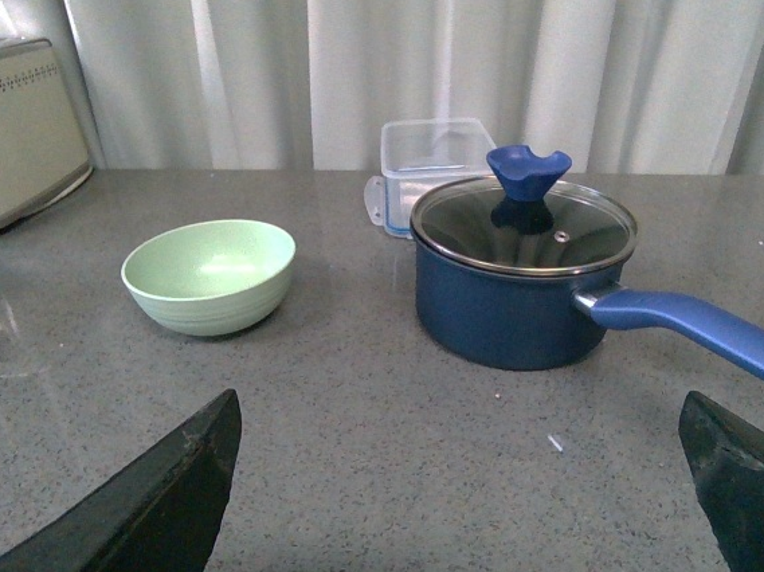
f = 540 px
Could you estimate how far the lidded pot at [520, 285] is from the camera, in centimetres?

34.9 centimetres.

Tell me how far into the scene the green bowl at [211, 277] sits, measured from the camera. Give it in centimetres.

48.7 centimetres.

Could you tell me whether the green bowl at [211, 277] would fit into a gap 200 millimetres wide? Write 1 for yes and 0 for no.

1

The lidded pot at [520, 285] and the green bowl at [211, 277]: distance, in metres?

0.287 metres.

